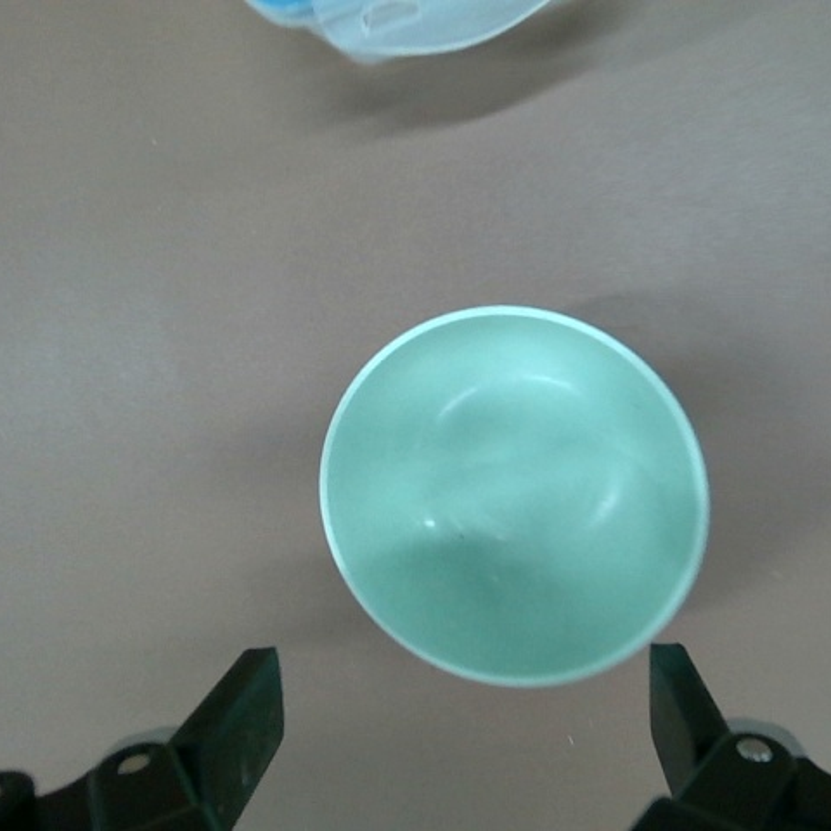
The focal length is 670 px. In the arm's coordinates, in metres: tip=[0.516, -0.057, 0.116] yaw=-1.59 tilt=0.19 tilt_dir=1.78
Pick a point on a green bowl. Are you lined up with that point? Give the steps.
Green bowl: pixel (515, 494)
Going straight down, the gripper lands at: (535, 516)
Offset right in the picture ≈ -0.008 m
Offset up in the picture ≈ 0.010 m
Picture right, in the arm's axes = (cos(yaw), sin(yaw)) = (cos(-1.59), sin(-1.59)) = (-0.019, -1.000)
Picture up, in the arm's axes = (-sin(yaw), cos(yaw)) = (1.000, -0.019)
Move = offset right × picture right + offset up × picture up = -0.008 × (-0.019, -1.000) + 0.010 × (1.000, -0.019) = (0.010, 0.008) m
Target = tip + move = (0.516, -0.057) + (0.010, 0.008) = (0.526, -0.049) m
Length of the move = √(0.010² + 0.008²) = 0.013 m
Lined up (within 0.02 m)? 0.013 < 0.02, so yes
